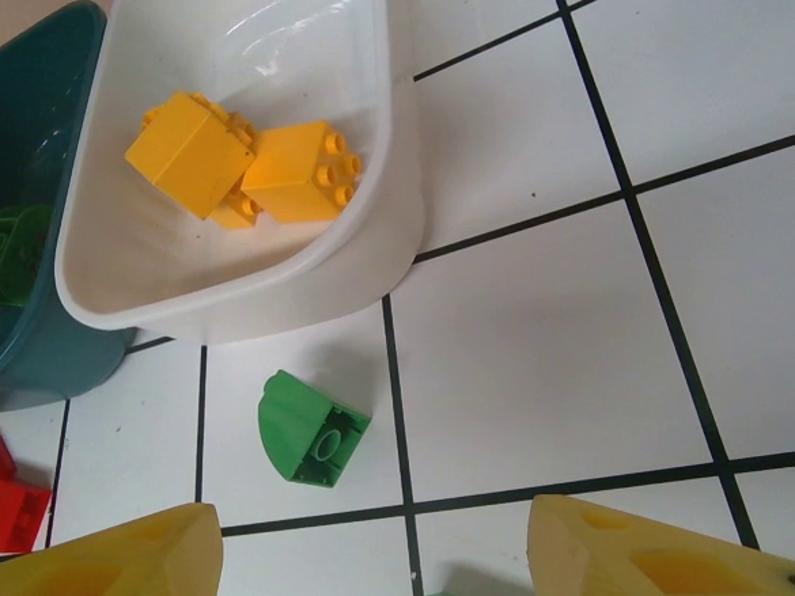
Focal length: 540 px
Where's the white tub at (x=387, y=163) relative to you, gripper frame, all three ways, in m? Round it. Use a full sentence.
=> My fingers reach the white tub at (x=387, y=163) once I move 0.01m to the right, 0.04m up and 0.11m forward.
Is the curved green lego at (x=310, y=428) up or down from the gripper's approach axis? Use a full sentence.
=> In the gripper's own frame, pointing straight at the curved green lego at (x=310, y=428) requires the gripper to move down.
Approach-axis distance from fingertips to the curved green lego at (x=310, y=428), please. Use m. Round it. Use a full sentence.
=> The axial distance from the jaws to the curved green lego at (x=310, y=428) is 0.09m.
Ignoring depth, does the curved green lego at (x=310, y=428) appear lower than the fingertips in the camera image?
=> No.
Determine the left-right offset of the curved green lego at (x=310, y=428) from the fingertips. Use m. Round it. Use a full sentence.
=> Laterally, the curved green lego at (x=310, y=428) lies away from the gripper tips by 0.02m to the left.
